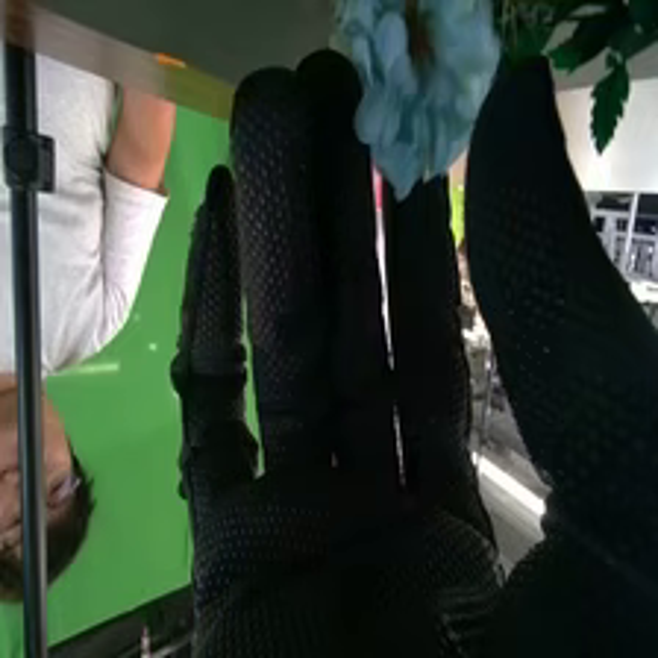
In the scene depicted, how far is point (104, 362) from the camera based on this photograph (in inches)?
44.24

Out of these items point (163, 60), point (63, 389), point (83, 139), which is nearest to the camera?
point (163, 60)

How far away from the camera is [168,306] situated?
47.56 inches

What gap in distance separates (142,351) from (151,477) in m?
0.30

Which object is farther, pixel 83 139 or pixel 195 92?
pixel 83 139

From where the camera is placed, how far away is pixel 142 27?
0.703 feet

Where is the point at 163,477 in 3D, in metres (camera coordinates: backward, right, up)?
(-1.306, -0.669, -0.335)

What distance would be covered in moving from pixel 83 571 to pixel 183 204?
868 millimetres

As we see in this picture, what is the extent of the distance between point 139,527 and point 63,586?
263 mm

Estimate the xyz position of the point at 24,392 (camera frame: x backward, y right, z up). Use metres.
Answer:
(-0.338, -0.315, -0.038)

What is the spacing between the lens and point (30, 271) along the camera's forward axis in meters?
0.33

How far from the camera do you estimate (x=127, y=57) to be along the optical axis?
10.17 inches

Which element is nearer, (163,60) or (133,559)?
(163,60)

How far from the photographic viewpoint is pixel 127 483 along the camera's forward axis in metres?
1.25

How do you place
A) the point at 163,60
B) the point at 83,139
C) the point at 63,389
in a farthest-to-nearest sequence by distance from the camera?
1. the point at 63,389
2. the point at 83,139
3. the point at 163,60

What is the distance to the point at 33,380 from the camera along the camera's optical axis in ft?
1.12

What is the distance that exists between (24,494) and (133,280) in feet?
1.49

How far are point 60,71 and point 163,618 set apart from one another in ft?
7.66

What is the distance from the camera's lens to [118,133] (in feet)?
2.13

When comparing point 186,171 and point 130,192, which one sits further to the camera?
point 186,171

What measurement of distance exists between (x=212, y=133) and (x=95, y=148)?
64.9 centimetres

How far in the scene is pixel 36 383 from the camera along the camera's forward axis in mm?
344

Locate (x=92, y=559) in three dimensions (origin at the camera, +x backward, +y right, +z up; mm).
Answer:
(-1250, -911, -498)
